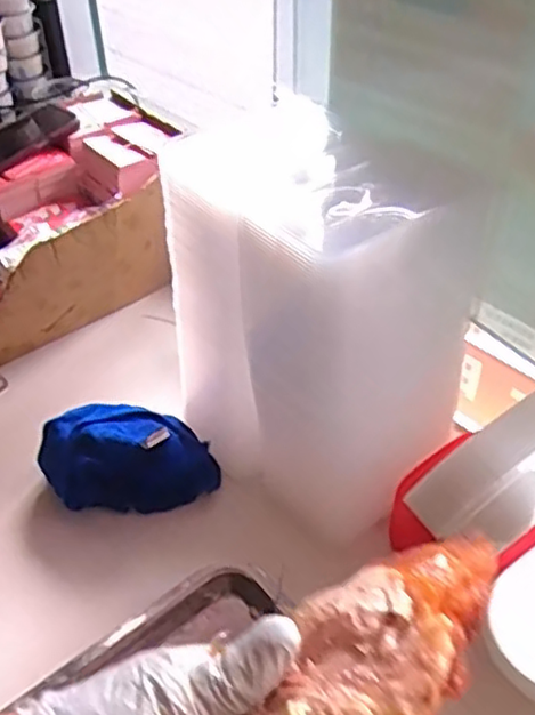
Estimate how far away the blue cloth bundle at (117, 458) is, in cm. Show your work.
Endpoints: (36, 459), (221, 469)
Real size ~ 18.6 cm
Size in the image = sqrt((221 - 36)**2 + (469 - 459)**2) = 185 px
Focal length ~ 750 px
Distance from the camera = focal length * real size / size in the image = 750 * 18.6 / 185 = 75.4 cm
